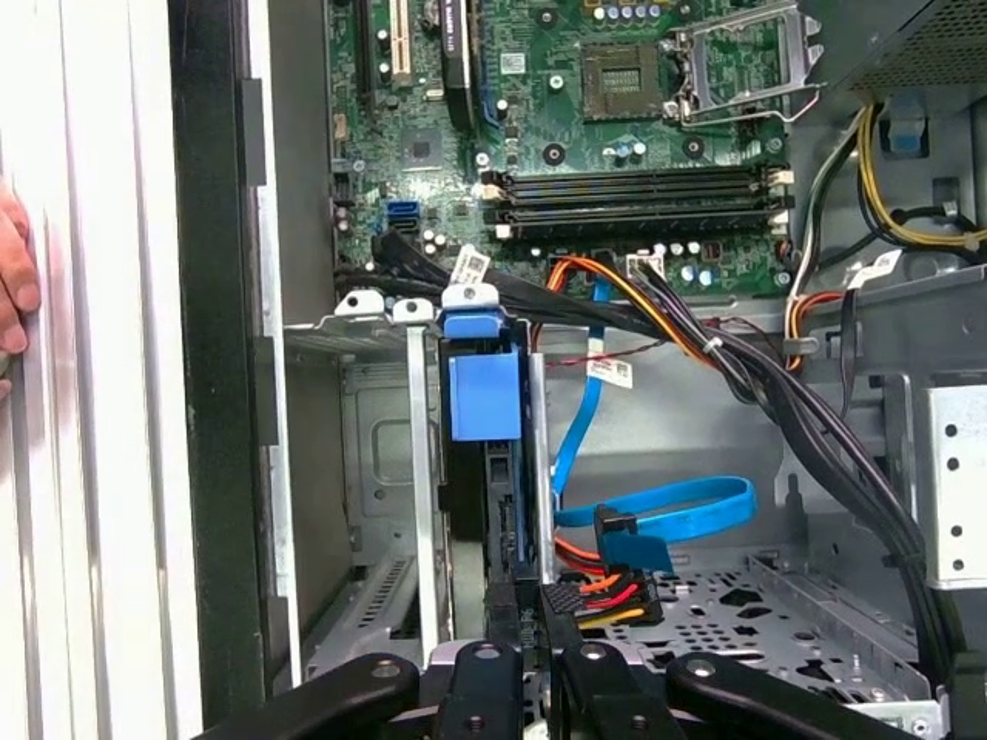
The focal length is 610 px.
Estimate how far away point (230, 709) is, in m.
0.173
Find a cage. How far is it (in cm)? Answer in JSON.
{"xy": [420, 511], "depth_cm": 19.1}
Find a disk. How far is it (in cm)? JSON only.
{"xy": [481, 393], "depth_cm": 18.8}
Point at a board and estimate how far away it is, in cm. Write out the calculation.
Position in the image: (617, 93)
Endpoints: (332, 148), (785, 148)
Apparent size = 785 − 332 = 453 px
True size ≈ 24.4 cm
Distance from the camera = focal length × true size ÷ apparent size = 610 × 24.4 ÷ 453 = 32.9 cm
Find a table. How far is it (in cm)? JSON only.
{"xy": [93, 464], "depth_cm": 35.2}
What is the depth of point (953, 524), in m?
0.181
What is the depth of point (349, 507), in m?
0.341
